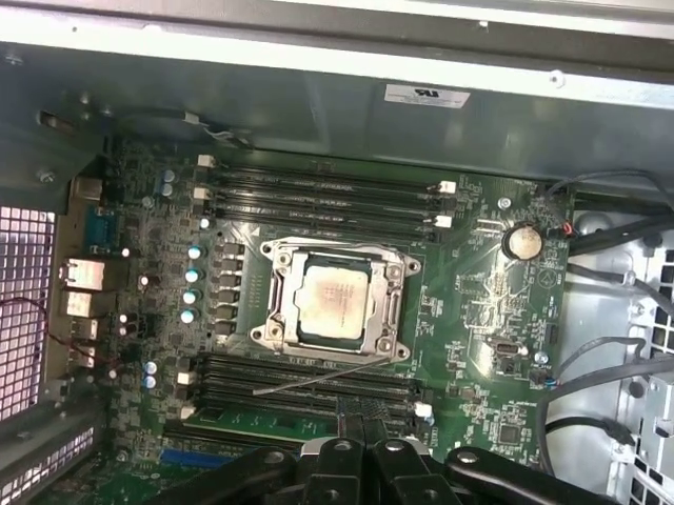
The distance from the camera to the motherboard @ x=474, y=305 is 0.269m.
The camera depth at point x=515, y=108 is 0.153m.
The range from the camera to point x=421, y=343 is 0.271m.
Of point x=138, y=340 and point x=20, y=16, the camera is farther from point x=138, y=340.
